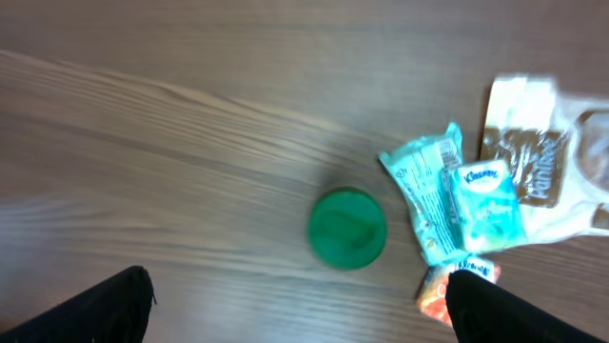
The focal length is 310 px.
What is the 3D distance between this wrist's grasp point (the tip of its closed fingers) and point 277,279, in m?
0.28

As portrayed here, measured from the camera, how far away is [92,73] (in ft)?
1.21

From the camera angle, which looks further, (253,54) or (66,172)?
(66,172)

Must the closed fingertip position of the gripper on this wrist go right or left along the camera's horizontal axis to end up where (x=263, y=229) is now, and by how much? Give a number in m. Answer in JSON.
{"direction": "left", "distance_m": 0.044}

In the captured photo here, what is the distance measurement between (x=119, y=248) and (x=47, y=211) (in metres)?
0.11

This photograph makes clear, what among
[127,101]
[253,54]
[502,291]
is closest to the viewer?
[502,291]

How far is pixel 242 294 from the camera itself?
366 mm

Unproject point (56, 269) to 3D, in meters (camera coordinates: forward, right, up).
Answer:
(0.403, -0.323, -0.130)

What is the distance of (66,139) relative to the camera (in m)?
0.38

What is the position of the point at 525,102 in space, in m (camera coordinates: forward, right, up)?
(0.284, 0.208, 0.063)

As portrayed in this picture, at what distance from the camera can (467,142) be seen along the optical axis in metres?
0.31

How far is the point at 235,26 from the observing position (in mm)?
339

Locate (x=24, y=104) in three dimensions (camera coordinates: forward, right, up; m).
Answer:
(0.387, -0.352, 0.083)

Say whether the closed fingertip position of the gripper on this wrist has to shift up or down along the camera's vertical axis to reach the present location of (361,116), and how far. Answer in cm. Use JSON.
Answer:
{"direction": "up", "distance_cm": 9.1}

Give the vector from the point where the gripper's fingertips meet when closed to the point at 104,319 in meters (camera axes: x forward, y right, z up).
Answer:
(-0.022, -0.047, -0.001)

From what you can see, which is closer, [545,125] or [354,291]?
[545,125]

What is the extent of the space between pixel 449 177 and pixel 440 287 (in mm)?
114

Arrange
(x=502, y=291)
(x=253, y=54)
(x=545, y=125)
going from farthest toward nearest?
(x=253, y=54), (x=545, y=125), (x=502, y=291)

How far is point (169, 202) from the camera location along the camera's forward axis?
1.212 ft

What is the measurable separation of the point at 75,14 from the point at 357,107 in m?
0.35

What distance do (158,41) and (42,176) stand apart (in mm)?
234

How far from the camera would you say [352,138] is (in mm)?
331

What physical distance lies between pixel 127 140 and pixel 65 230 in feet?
0.49

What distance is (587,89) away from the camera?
0.960ft

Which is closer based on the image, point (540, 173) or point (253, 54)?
point (540, 173)

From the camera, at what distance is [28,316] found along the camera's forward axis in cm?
41.7

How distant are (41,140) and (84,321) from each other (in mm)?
435
